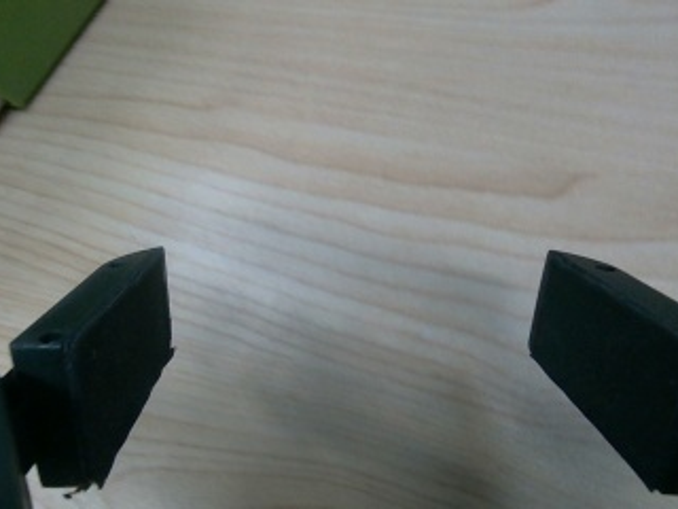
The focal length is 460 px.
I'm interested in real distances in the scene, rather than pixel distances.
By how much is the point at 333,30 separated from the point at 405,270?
4.61 inches

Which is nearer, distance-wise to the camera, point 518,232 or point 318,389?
point 318,389

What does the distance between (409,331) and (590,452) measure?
5.1 centimetres

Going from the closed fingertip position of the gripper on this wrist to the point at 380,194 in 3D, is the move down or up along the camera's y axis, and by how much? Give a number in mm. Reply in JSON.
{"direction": "up", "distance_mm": 26}

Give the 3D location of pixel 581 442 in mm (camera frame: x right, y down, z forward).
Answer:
(59, 46, 116)

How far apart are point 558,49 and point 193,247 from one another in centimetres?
15.9

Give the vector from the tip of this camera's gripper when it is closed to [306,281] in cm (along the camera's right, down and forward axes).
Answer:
(-1.0, 0.2, 2.6)

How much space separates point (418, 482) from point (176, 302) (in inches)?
3.25

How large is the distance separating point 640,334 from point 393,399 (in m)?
0.064

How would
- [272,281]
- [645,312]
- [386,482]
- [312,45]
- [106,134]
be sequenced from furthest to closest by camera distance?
1. [312,45]
2. [106,134]
3. [272,281]
4. [386,482]
5. [645,312]

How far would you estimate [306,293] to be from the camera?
0.448ft

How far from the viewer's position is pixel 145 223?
0.150 metres

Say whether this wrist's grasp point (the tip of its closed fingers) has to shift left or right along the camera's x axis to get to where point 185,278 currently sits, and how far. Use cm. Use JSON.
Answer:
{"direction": "left", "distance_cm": 4.8}

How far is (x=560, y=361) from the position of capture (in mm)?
89

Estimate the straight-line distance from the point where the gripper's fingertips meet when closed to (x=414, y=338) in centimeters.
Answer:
3.1

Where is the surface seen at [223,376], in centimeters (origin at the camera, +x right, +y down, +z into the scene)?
(-3.2, 3.4, 12.5)

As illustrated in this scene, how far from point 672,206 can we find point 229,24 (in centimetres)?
18.3

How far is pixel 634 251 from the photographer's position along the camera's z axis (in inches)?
5.58

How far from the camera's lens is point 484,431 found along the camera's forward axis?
0.385ft

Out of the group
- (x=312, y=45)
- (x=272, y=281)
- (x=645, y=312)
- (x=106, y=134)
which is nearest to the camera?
(x=645, y=312)

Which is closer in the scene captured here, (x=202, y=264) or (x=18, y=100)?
(x=202, y=264)

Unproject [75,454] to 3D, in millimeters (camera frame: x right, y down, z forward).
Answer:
(-35, 27, 59)

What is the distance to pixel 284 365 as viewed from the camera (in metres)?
0.126

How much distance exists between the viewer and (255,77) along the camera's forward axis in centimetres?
18.4

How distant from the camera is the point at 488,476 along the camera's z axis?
0.369 ft

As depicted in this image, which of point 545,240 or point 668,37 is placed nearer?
point 545,240

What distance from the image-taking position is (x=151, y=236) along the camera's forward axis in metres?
0.147
